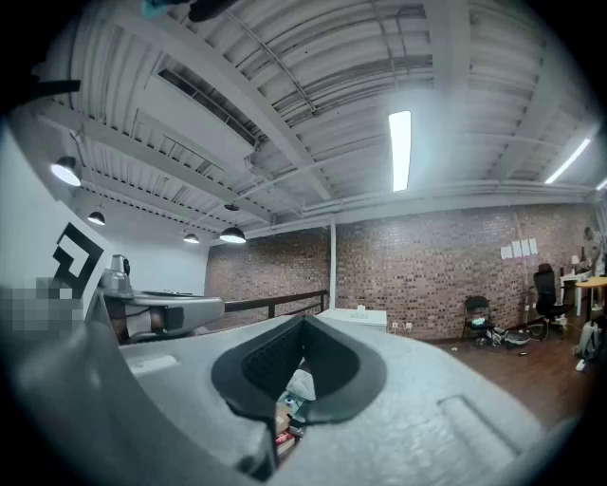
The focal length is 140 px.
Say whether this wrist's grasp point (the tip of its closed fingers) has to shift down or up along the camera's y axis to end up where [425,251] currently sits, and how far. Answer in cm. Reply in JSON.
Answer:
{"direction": "down", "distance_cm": 9.3}

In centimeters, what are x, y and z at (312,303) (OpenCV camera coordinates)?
(13.2, 125.9, 284.3)

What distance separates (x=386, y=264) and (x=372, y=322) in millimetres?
1383

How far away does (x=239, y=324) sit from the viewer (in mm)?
3645

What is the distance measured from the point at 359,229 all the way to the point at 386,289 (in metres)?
1.231

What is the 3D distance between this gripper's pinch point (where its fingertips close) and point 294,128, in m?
2.047

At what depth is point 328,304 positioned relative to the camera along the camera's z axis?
267.6 cm

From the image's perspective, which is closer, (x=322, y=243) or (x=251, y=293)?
(x=322, y=243)

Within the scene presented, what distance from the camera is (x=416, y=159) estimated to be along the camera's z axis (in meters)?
1.751

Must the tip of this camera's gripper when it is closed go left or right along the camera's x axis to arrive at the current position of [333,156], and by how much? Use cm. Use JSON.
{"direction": "right", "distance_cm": 41.7}

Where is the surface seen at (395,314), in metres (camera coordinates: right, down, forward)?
(1.536, 1.233, 2.072)

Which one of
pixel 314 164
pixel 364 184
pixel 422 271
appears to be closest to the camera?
pixel 314 164

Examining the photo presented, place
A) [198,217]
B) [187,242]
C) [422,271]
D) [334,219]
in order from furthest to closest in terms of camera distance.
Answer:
[187,242]
[198,217]
[334,219]
[422,271]

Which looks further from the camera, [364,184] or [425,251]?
[364,184]

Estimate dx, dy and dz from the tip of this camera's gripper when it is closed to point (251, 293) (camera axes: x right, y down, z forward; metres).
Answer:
(-1.489, 1.356, 3.582)

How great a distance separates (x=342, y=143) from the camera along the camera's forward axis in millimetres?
1715

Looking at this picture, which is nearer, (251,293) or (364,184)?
(364,184)

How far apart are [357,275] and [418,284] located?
1.102m

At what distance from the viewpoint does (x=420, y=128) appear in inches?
48.69

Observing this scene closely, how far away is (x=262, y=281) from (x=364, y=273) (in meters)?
2.528

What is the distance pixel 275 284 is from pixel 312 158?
2819 mm

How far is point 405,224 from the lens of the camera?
2.337m

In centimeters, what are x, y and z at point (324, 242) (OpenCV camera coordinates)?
(39.9, -0.2, 304.0)

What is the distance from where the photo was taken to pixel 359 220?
2.784 meters

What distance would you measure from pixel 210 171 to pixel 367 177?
283.6cm

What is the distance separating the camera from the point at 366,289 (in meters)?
2.424

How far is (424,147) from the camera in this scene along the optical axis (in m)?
1.495
